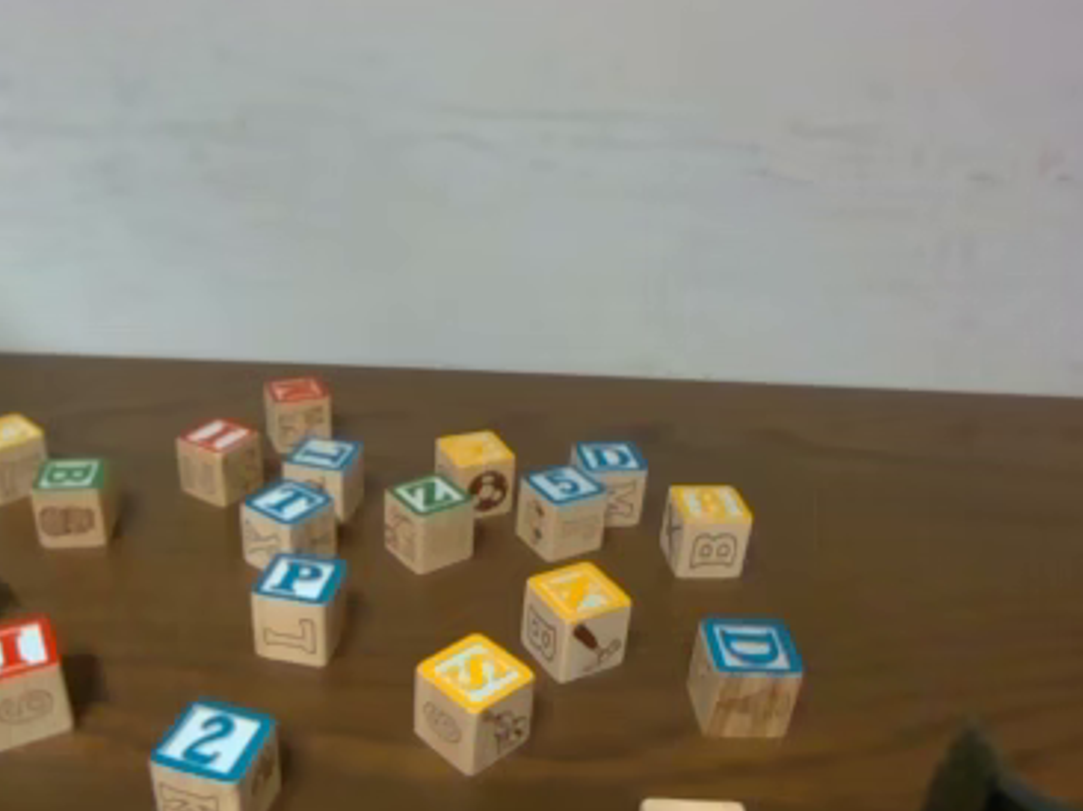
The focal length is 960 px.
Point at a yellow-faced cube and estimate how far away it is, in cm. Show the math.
Pixel: (575, 614)
Edges: (563, 570), (591, 673)
Apparent size = sqrt((591 - 563)**2 + (673 - 570)**2) = 107 px
Real size ~ 3.9 cm
Distance from the camera = focal length * real size / apparent size = 960 * 3.9 / 107 = 35.0 cm
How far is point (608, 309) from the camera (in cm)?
58.5
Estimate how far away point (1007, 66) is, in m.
0.503
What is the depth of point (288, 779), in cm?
31.7
